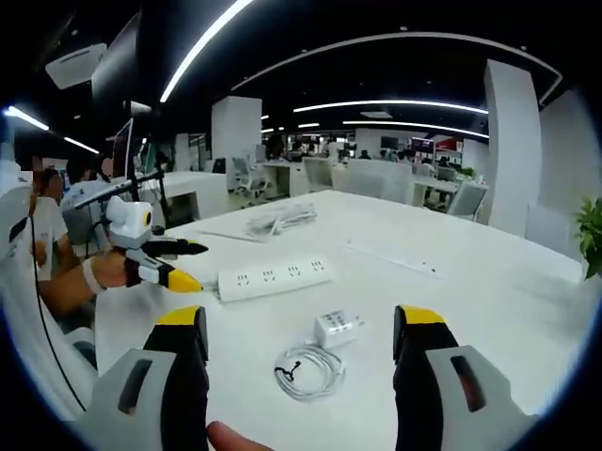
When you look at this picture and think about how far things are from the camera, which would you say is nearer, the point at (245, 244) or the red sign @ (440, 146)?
the point at (245, 244)
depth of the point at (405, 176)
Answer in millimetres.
992 mm
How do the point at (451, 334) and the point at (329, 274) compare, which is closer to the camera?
the point at (451, 334)
